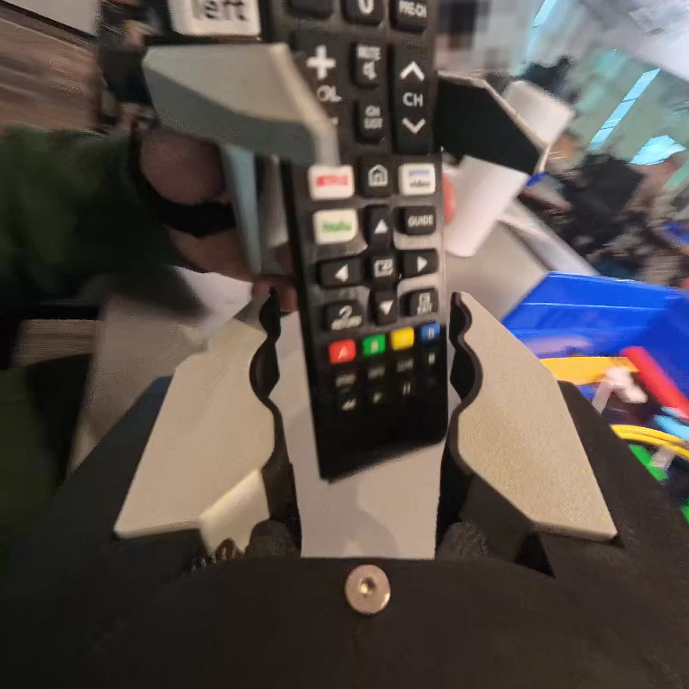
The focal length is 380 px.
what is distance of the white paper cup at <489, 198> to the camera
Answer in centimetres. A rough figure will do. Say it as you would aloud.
Forty-two centimetres
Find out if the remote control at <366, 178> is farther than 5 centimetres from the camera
Yes
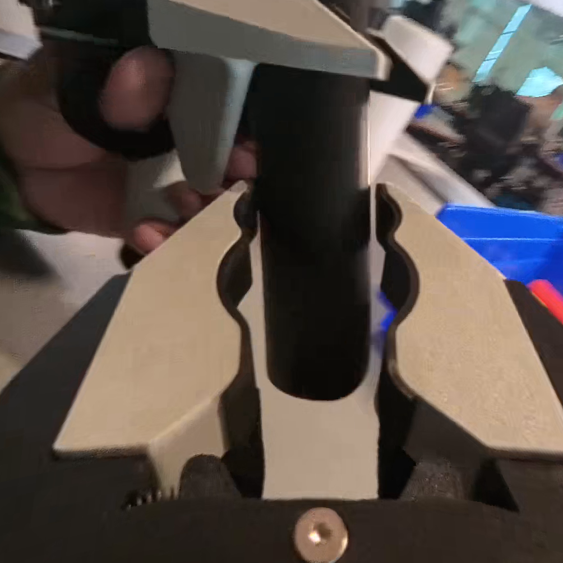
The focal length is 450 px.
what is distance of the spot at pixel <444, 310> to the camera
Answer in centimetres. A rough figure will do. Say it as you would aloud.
Eight centimetres
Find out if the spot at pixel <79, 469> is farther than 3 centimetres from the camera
Yes
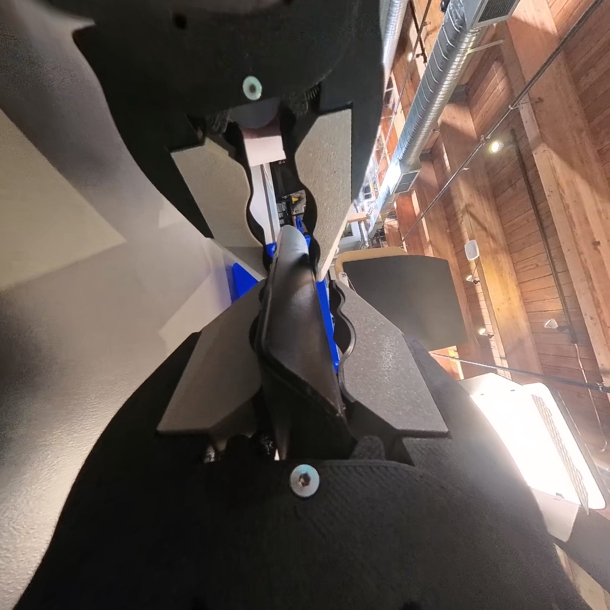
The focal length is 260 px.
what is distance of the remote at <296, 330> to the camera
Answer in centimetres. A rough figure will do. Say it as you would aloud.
Eight centimetres
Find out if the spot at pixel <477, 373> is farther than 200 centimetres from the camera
Yes
